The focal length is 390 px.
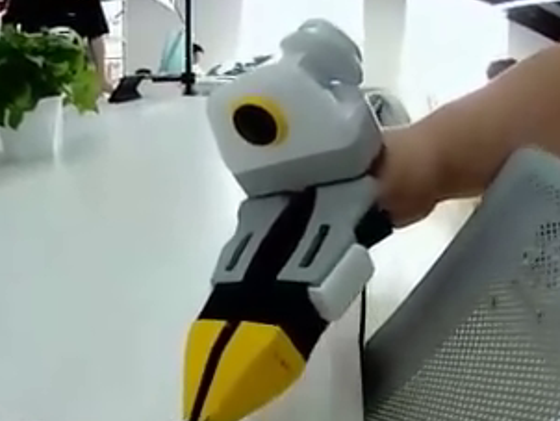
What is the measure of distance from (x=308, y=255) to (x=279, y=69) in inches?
3.44

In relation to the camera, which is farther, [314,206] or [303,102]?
[314,206]

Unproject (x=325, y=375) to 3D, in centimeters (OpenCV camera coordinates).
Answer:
(3.3, 10.8, 24.6)

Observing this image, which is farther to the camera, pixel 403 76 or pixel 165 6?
pixel 403 76

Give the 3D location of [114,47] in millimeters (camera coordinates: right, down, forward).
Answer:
(-1809, -2024, 4072)

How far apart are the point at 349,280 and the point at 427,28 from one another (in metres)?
5.744

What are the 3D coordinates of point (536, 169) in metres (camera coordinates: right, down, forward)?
(0.161, -0.035, 0.207)

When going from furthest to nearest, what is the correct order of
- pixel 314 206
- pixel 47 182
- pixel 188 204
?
pixel 47 182 > pixel 188 204 > pixel 314 206

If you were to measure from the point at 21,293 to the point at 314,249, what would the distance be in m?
0.269

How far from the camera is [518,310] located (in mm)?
191

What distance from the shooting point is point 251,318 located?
159mm

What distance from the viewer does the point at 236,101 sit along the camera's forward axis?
185 millimetres

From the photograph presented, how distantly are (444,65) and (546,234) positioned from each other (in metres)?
5.539

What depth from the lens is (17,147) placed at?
0.676 metres

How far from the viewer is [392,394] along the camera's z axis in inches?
9.64

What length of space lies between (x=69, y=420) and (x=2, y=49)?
72.5 centimetres

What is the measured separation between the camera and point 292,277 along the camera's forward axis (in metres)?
0.164

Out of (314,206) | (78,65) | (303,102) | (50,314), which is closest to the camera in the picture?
(303,102)

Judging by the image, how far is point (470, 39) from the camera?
4663 mm

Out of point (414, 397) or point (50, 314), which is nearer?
point (414, 397)

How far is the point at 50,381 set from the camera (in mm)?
203

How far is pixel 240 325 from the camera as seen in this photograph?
15.5cm

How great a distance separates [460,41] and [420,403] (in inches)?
225.40
